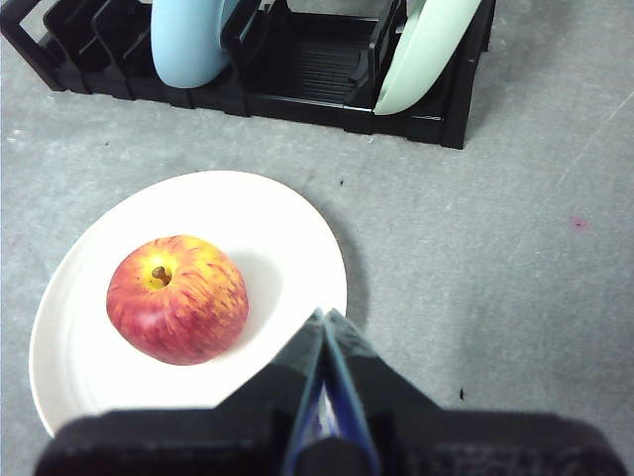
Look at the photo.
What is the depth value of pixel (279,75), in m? approx. 0.393 metres
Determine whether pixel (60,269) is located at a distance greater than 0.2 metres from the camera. yes
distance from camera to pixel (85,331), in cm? approx. 29.5 centimetres
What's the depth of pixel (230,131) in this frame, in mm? approx. 378 millimetres
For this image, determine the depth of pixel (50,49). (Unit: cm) approx. 41.2 centimetres
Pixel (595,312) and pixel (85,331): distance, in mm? approx. 316 millimetres
